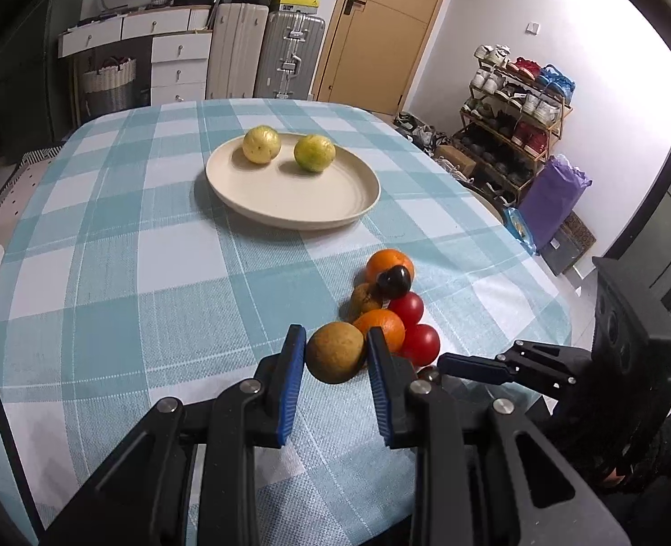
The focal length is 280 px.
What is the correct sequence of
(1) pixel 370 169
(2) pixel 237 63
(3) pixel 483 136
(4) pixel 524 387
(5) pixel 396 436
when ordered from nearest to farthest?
1. (5) pixel 396 436
2. (4) pixel 524 387
3. (1) pixel 370 169
4. (2) pixel 237 63
5. (3) pixel 483 136

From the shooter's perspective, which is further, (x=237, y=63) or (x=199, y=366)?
(x=237, y=63)

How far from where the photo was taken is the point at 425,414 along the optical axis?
2.64 inches

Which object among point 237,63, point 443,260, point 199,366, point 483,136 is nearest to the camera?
point 199,366

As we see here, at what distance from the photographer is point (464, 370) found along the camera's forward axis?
0.182m

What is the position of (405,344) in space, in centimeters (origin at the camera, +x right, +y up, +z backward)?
(4.9, -5.1, -18.7)

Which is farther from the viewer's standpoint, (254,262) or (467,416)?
(254,262)

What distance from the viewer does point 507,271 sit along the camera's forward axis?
1.046ft

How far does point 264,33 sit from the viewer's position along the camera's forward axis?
1091mm

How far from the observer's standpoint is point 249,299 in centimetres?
20.2

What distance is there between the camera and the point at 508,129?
51.71 inches

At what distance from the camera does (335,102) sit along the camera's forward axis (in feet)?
6.873

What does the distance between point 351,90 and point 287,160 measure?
2.250 meters

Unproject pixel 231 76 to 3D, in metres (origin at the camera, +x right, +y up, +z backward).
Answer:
(-0.611, 1.136, -1.232)

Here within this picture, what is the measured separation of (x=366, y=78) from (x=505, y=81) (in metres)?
1.241

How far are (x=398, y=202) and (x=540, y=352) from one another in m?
0.253

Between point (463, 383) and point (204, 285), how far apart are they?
222 mm

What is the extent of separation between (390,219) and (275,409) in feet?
0.924

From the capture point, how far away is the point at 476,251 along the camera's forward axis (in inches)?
12.92

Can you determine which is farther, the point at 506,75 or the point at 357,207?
the point at 506,75

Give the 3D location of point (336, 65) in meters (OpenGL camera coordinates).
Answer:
(0.007, 1.700, -1.810)

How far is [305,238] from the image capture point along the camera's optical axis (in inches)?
10.27

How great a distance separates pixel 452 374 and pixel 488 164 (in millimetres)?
1743
